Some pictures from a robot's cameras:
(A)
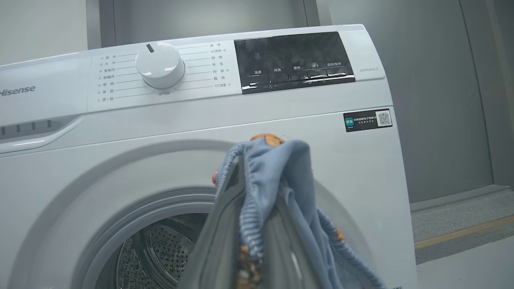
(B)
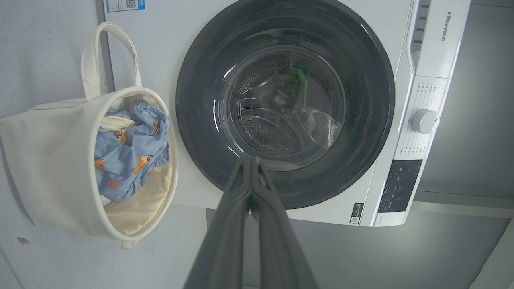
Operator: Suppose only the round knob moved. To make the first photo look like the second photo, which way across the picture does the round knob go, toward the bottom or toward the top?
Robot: Toward the bottom.
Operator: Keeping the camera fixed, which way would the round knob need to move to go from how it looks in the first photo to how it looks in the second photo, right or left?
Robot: Right.
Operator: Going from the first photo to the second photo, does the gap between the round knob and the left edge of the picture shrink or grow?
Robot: Grow.
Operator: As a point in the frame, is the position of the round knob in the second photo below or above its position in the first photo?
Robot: Below.
